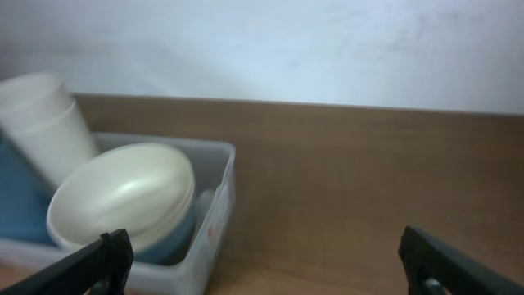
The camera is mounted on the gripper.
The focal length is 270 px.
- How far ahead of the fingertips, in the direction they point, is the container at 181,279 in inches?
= 4.1
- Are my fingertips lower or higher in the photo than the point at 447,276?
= higher
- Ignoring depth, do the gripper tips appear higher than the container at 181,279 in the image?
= yes
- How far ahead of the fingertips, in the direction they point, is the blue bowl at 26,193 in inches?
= 7.3
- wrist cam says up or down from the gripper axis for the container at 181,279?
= down
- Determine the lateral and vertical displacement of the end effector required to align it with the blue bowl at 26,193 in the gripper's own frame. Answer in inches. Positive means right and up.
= (-10.9, -4.3)
